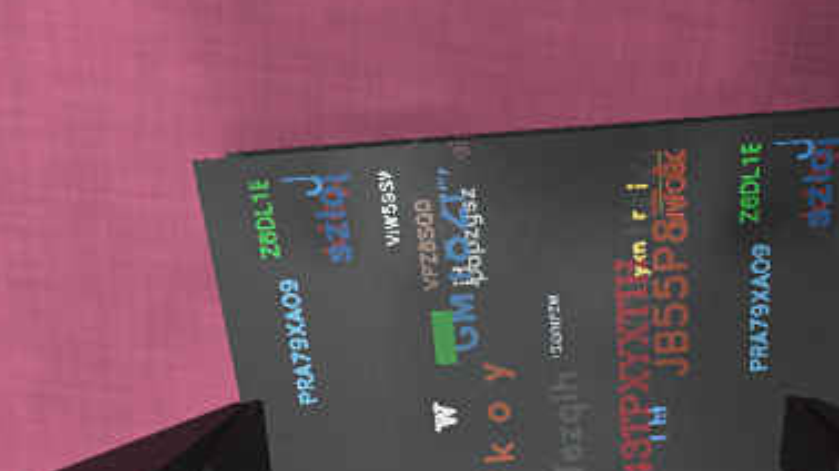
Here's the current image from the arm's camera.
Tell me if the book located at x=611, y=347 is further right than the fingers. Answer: Yes
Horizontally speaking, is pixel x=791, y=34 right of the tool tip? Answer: Yes
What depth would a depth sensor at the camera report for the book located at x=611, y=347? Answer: 18.2 cm
